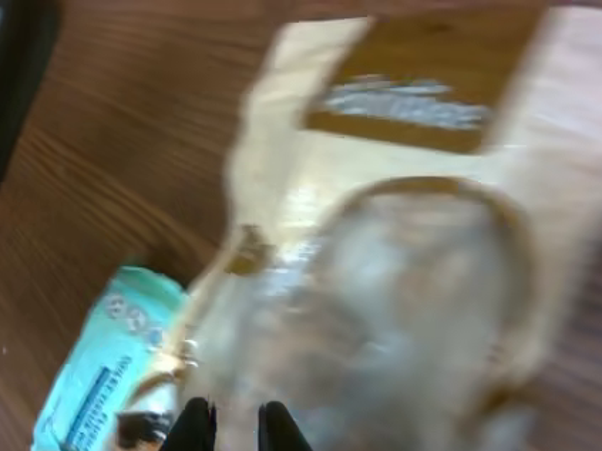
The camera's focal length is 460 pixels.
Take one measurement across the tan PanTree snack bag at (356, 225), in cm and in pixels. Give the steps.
True span ~ 13.7 cm
Endpoints: (227, 180), (570, 301)
Span in pixels = sqrt((570 - 227)**2 + (301 - 180)**2) = 364 px
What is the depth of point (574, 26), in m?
0.14
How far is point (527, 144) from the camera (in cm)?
12.5
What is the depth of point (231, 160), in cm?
23.3
